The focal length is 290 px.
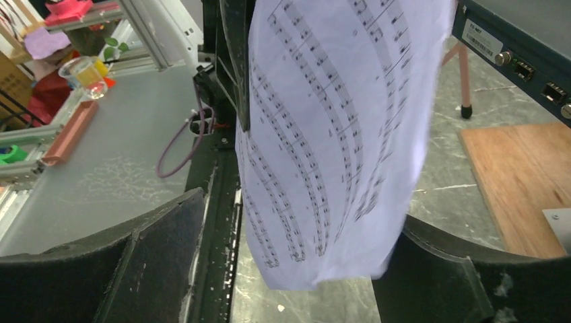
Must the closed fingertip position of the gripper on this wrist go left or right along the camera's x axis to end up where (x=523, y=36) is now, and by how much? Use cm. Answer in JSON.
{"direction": "right", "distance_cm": 18.1}

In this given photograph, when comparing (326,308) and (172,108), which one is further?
(172,108)

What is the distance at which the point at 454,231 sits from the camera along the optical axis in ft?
1.45

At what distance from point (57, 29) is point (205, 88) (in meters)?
1.11

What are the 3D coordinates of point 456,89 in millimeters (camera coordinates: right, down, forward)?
(353, -150, 619)

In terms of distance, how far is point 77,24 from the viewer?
3.914ft

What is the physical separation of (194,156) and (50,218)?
319mm

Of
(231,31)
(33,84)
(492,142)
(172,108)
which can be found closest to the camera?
(231,31)

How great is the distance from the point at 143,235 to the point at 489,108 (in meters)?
0.67

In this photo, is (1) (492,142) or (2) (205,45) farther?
(1) (492,142)

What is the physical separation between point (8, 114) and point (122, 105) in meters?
2.01

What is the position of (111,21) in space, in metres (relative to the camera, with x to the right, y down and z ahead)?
(-0.751, -0.582, 1.211)

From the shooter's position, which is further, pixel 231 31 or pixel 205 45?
pixel 205 45

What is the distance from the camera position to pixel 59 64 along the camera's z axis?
2.26 m

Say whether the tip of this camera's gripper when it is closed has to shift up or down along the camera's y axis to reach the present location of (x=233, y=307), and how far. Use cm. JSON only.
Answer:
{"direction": "down", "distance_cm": 20.0}

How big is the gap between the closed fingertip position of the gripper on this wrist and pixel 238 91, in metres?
0.14

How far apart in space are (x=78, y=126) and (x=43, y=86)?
2.02 m

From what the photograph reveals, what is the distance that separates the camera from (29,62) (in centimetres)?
223.7

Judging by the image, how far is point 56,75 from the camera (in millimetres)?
2222

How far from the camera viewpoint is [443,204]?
0.47 metres

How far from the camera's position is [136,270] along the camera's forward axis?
86mm

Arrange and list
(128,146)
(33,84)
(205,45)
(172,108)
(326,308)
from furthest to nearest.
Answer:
1. (33,84)
2. (172,108)
3. (128,146)
4. (326,308)
5. (205,45)

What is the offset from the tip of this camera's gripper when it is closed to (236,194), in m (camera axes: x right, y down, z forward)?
(-0.098, 0.046, 0.404)

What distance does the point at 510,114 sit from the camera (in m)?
0.55

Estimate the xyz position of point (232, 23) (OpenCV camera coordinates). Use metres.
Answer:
(-0.047, -0.111, 0.236)

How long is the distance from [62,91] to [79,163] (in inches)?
78.76

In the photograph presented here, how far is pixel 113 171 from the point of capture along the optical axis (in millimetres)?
647
